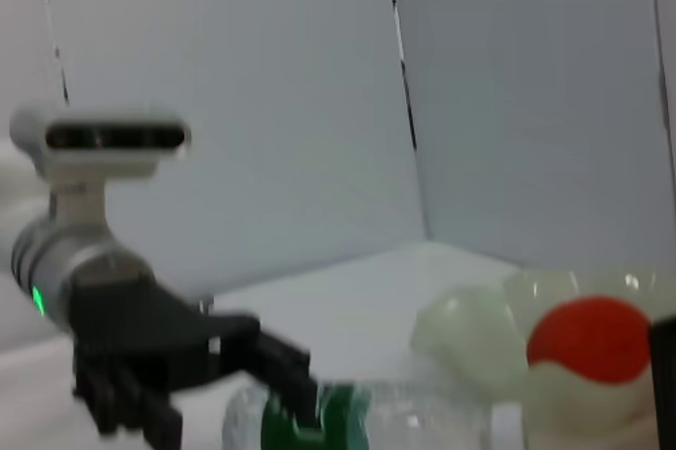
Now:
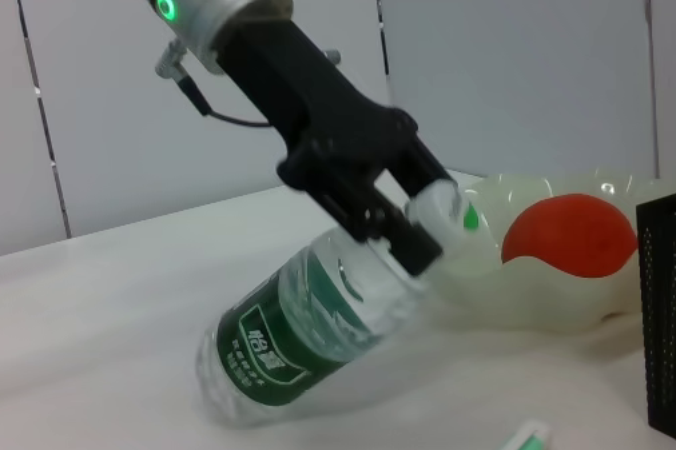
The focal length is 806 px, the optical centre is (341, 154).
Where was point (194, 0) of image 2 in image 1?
moved
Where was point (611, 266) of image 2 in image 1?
[632, 369]
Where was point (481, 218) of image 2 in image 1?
[506, 311]
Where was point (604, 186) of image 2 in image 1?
[628, 278]
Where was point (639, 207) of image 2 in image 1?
[647, 328]
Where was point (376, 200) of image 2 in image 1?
moved
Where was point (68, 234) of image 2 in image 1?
hidden
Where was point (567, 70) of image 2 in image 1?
[589, 162]
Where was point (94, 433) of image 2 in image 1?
out of view
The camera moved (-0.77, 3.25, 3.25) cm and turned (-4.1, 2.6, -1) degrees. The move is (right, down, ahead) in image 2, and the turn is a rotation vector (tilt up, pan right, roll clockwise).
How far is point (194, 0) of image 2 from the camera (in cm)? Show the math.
Match in image 1: it moved, so can't triangulate
Depth by eye ≈ 39.1 cm
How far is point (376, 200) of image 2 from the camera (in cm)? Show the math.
Match in image 1: it moved, so can't triangulate
Depth by eye ≈ 35.2 cm
